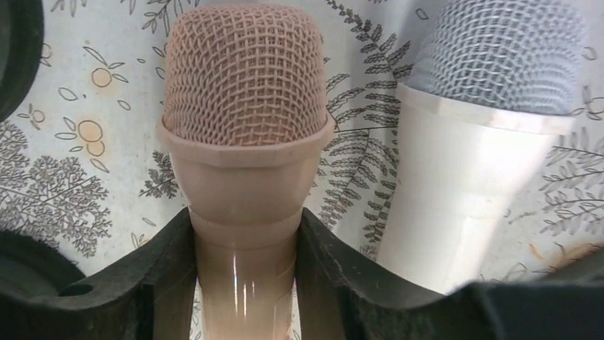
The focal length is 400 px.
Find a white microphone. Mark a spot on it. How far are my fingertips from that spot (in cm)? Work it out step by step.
Where the fingertips would meet: pixel (246, 216), depth ≈ 14.9 cm
White microphone: pixel (487, 99), depth ≈ 10.5 cm
Forward = object depth − fingertip depth = 10.5 − 14.9 = -4.4 cm
Right of the fingertips ≈ 6.4 cm
Down from the fingertips ≈ -3.7 cm
Distance = √(forward² + right² + down²) = √((-4.4)² + 6.4² + (-3.7)²) = 8.6 cm
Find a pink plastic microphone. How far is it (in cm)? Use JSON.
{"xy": [246, 125], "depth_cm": 10.2}
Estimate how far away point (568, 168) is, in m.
0.151
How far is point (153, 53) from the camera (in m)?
0.160
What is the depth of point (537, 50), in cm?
10.2
